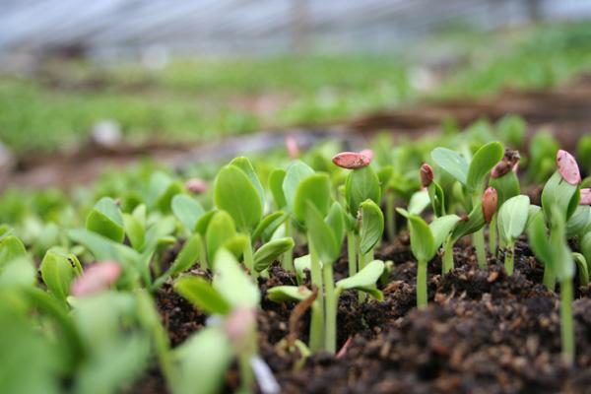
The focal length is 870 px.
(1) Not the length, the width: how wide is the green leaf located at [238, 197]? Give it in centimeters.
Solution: I'd say 1.4 cm.
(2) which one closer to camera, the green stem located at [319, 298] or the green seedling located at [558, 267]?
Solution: The green seedling, I think.
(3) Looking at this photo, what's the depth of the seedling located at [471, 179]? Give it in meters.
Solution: Estimated at 0.306 m.
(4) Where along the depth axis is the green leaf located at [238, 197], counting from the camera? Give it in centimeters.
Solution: The camera is 28.4 cm from the green leaf located at [238, 197].
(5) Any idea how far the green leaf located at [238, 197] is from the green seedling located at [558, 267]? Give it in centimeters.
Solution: Roughly 10.3 cm.
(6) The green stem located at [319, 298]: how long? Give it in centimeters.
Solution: I make the green stem located at [319, 298] about 3.7 cm.
